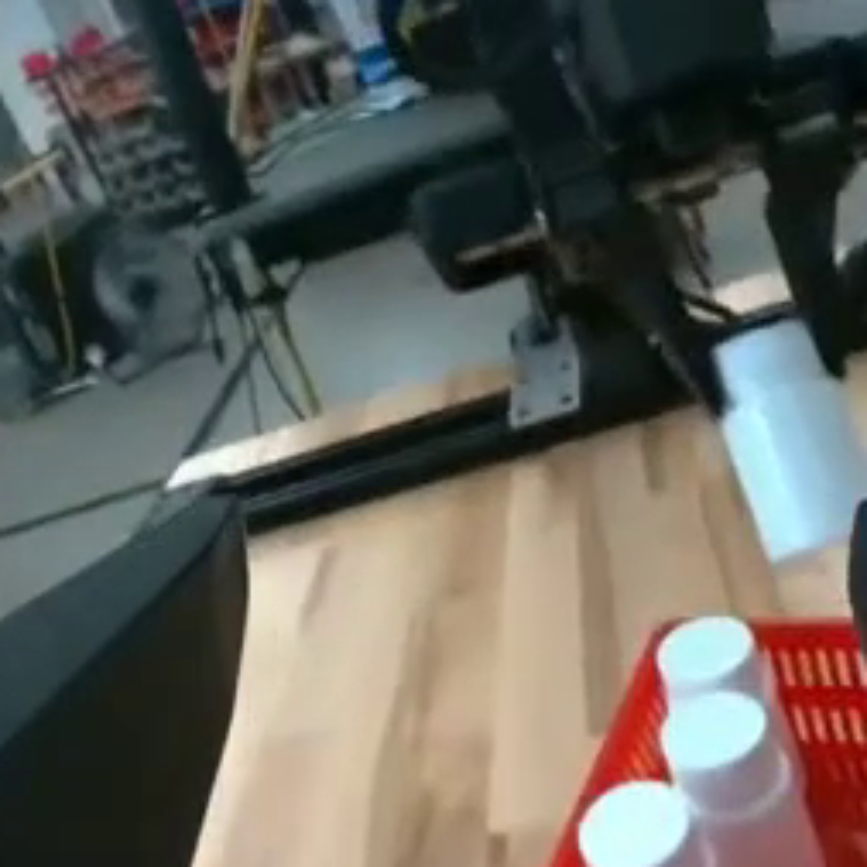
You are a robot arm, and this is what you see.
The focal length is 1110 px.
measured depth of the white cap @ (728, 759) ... 34.8 centimeters
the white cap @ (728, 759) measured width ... 3.5 centimeters
